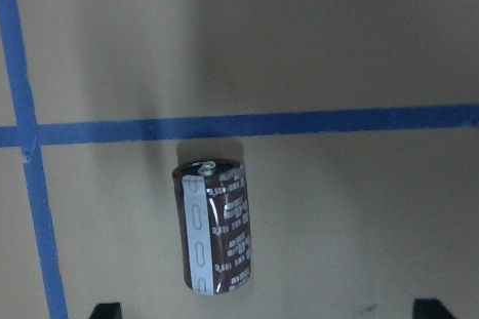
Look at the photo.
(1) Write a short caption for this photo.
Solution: A dark cylinder with a pale stripe lies on a surface marked with blue lines.
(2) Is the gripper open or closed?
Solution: The gripper looks open, with dark tips apart at the bottom corners.
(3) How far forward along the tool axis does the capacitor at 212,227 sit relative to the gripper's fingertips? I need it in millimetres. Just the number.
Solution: 30
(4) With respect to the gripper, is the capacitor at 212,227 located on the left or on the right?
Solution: left
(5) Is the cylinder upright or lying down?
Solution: The cylinder is lying on its side.
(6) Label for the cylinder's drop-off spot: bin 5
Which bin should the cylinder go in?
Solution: The cylinder should go in bin 5.
